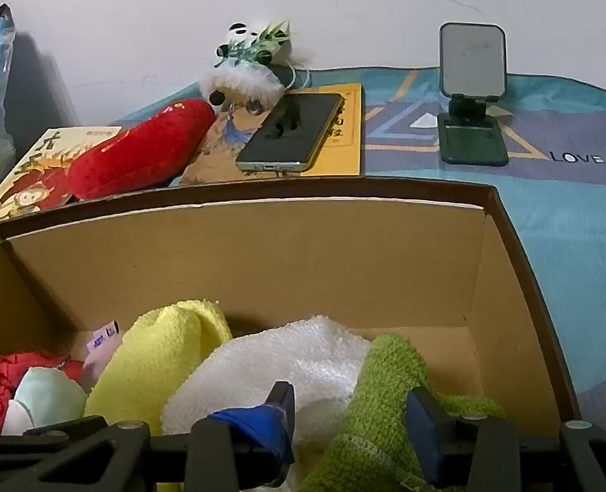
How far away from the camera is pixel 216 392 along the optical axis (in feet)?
0.577

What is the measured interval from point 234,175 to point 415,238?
244 mm

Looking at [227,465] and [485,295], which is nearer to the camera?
[227,465]

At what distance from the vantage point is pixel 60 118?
0.696 m

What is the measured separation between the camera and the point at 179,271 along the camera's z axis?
29.5 cm

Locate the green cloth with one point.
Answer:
(387, 437)

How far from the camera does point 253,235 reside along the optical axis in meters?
0.277

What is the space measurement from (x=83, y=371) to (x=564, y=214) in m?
0.385

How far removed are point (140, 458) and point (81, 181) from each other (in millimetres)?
460

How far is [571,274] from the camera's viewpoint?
0.319 metres

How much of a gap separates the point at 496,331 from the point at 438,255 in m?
0.057

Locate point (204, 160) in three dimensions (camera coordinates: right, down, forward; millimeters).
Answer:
(-105, -90, 493)

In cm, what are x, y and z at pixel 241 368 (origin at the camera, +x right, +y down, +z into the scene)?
(-2.5, 4.9, 18.8)

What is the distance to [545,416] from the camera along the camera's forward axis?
154 millimetres

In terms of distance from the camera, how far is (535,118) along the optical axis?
1.659ft

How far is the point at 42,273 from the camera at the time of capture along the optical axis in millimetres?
298

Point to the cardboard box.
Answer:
(253, 239)

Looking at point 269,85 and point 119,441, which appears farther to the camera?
point 269,85
